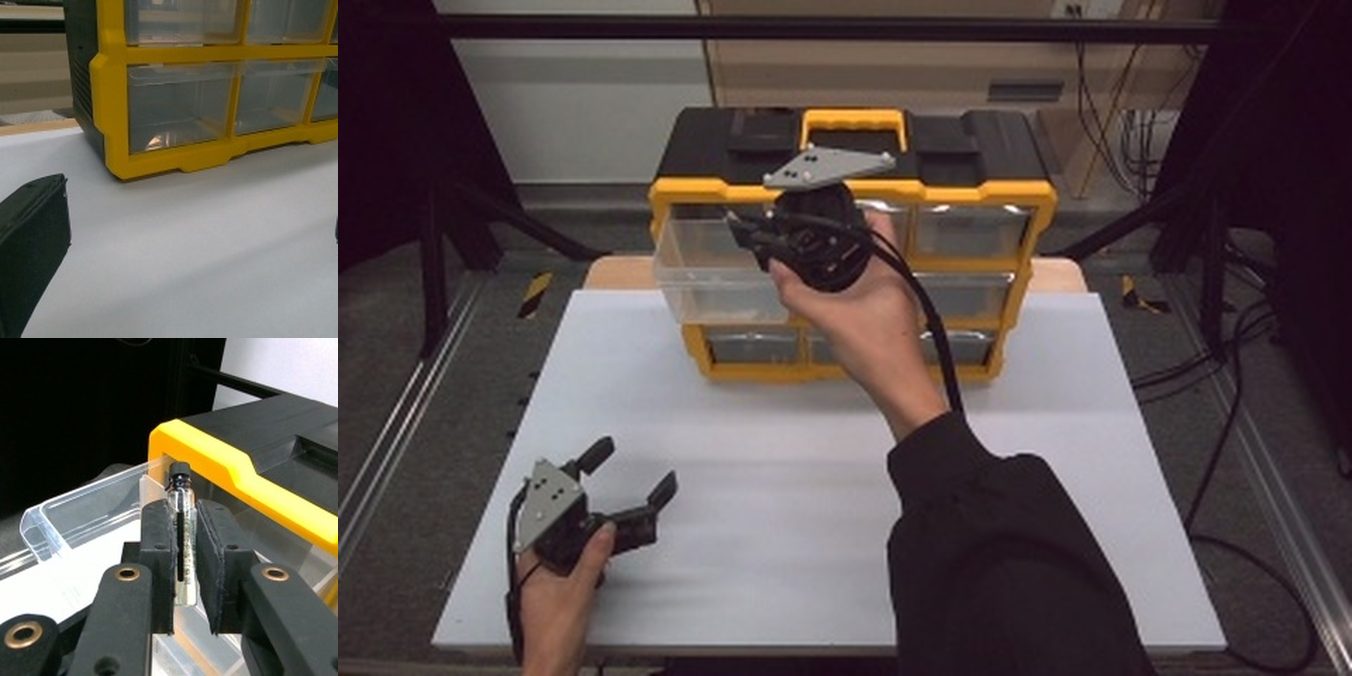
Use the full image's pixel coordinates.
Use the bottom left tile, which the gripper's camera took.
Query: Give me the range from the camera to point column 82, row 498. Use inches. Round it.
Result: 7 inches.
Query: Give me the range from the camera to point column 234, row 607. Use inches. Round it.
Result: 3 inches.
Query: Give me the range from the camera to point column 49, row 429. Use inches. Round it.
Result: 46 inches.
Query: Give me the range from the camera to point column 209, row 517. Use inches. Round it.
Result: 4 inches.
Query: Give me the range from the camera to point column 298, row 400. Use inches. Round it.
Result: 10 inches.
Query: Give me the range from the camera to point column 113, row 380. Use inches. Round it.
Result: 49 inches.
